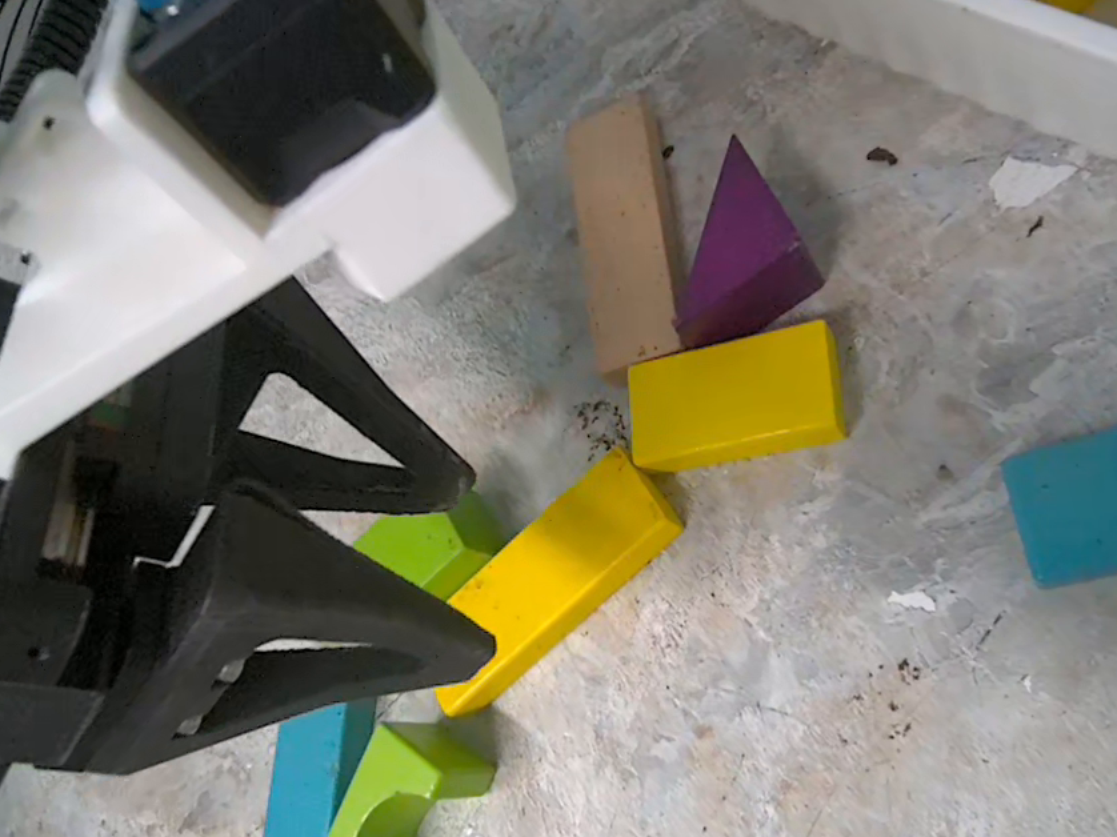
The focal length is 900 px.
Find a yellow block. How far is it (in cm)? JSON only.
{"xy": [611, 524], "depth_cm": 26.6}
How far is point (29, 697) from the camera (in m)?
0.142
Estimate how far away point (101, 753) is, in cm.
16.4
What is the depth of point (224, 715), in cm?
18.5
